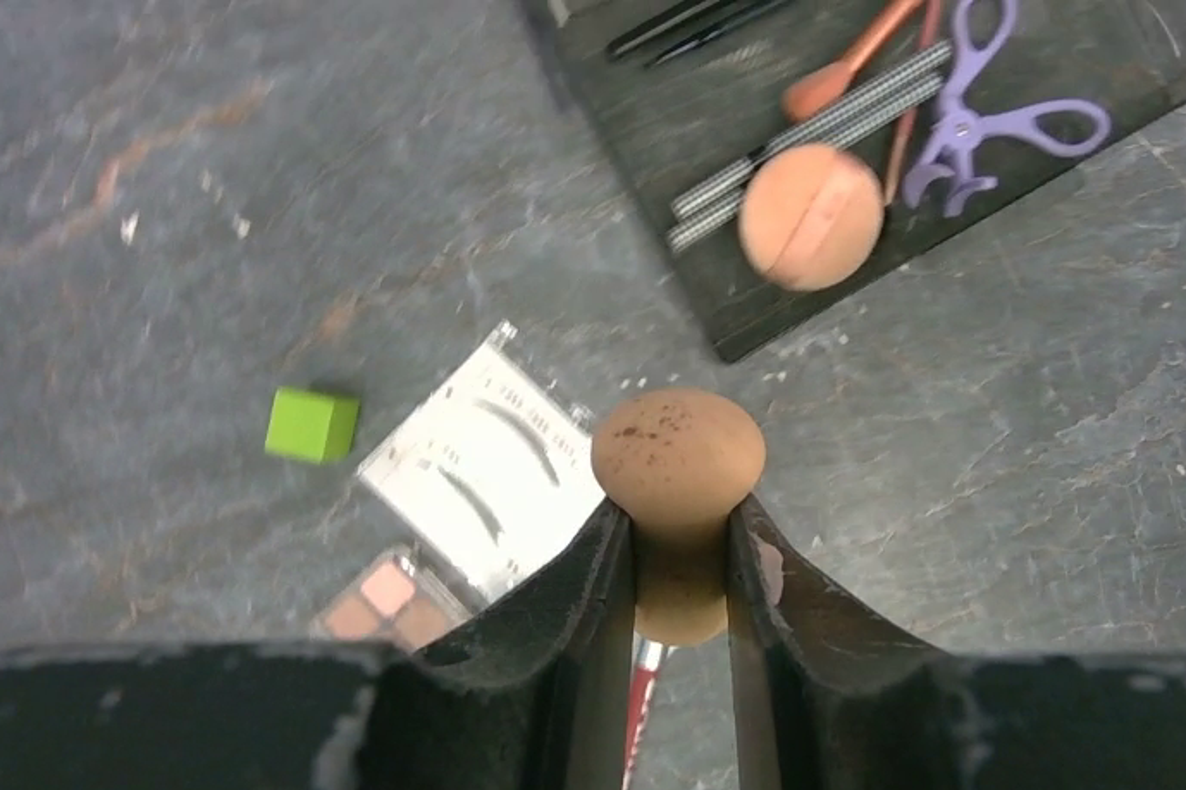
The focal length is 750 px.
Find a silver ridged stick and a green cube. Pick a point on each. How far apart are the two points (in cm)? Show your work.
Silver ridged stick: pixel (923, 61), depth ≈ 30.5 cm
Green cube: pixel (310, 420), depth ≈ 29.6 cm
Gap across the image ≈ 28.9 cm
Depth gap = 30.5 − 29.6 = 0.9 cm
Distance = √(gap across the image² + depth gap²) = √(28.9² + 0.9²) = 28.9 cm
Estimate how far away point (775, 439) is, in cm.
32.6
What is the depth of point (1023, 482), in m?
0.330
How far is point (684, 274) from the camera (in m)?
0.323
